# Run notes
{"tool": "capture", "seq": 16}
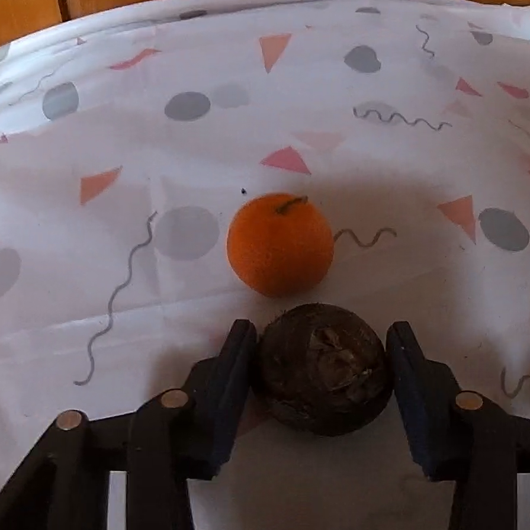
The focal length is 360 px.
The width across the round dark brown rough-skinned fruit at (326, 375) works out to 3.9 cm.
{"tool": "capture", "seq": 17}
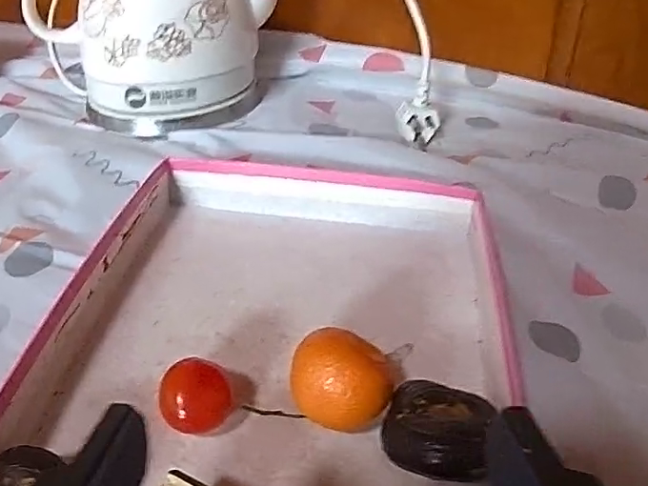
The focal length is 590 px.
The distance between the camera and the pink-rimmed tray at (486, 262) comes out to 27.5 cm.
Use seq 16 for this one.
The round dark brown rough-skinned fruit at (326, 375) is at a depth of 9.6 cm.
